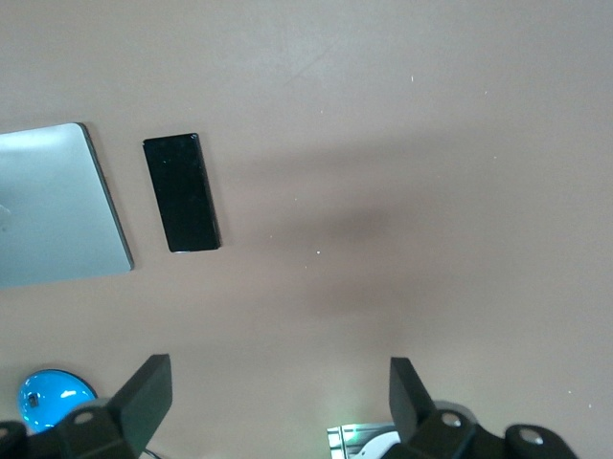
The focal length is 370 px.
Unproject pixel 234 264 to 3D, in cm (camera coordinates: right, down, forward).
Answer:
(-10.7, 4.8, 53.0)

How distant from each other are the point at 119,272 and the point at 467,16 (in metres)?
0.558

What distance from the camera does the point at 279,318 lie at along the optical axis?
55.8 cm

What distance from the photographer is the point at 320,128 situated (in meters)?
0.458

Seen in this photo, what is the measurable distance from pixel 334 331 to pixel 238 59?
1.299 ft

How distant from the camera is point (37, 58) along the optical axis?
44.4 cm

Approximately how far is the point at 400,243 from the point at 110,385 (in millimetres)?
533

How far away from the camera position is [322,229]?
505mm

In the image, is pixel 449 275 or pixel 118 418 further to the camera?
pixel 449 275

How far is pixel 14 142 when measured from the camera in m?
0.475

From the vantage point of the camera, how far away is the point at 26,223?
51.3cm

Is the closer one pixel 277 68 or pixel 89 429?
pixel 89 429

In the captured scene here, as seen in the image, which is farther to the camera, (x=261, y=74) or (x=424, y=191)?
(x=424, y=191)

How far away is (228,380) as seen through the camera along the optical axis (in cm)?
60.3

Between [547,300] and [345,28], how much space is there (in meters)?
0.461

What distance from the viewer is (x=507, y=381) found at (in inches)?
22.83

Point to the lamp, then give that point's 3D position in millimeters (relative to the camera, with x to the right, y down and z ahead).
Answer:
(53, 398), at (-429, 281, 615)

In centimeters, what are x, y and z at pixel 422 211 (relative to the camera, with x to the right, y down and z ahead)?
(15.1, -2.5, 49.0)
